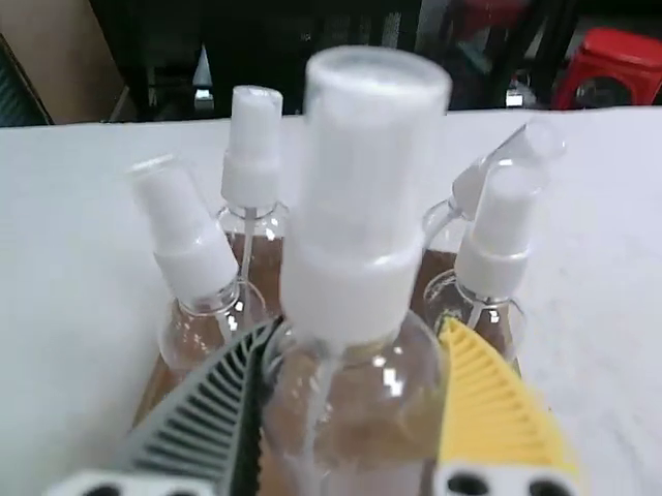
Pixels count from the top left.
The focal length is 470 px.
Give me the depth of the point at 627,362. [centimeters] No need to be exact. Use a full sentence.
The camera is separated from the point at 627,362 by 25 cm.
